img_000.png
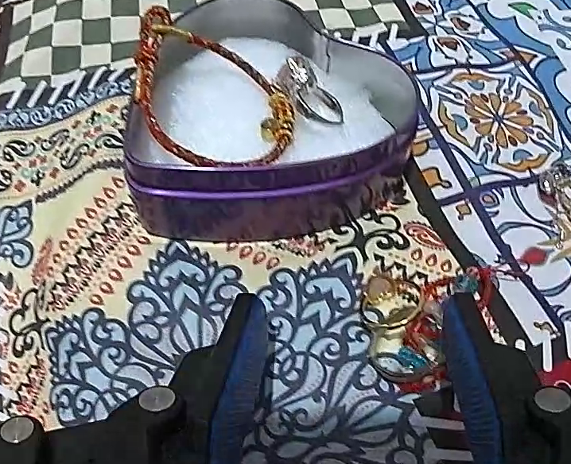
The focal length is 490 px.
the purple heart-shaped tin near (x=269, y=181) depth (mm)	141
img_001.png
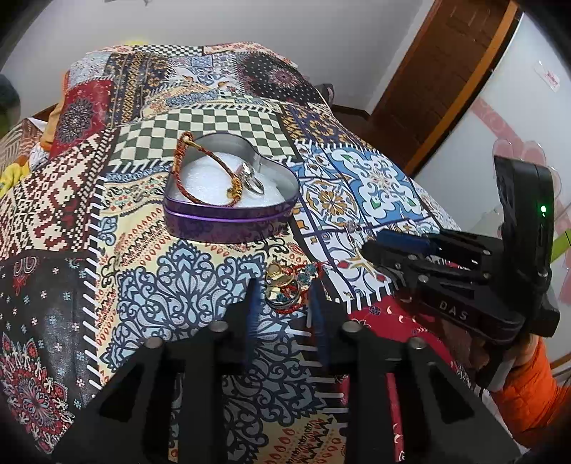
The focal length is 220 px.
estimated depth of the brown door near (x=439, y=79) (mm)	1115
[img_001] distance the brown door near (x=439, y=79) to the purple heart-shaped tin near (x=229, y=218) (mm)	2007
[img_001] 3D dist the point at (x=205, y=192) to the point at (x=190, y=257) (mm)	48
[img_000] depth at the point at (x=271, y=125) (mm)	159
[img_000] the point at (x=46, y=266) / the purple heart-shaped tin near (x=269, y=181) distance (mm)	87
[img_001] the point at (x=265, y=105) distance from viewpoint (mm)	288
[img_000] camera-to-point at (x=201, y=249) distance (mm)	159
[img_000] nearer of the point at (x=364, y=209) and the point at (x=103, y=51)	point at (x=364, y=209)
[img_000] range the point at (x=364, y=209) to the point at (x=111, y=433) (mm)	116
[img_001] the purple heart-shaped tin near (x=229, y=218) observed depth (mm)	135
